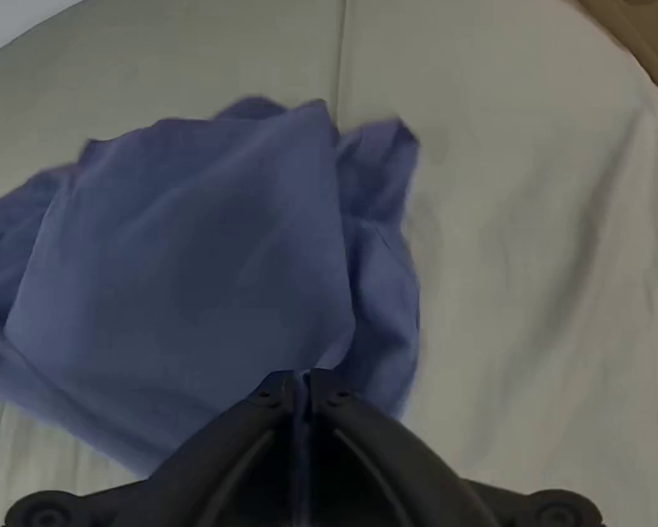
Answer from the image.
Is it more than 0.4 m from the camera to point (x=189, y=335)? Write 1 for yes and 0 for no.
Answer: 0
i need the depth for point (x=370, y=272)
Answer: 18.2 cm
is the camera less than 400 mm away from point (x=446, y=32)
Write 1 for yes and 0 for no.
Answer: 1
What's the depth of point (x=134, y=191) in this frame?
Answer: 21.6 cm
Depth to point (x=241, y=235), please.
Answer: 19.5 cm
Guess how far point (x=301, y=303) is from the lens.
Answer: 18.0 cm
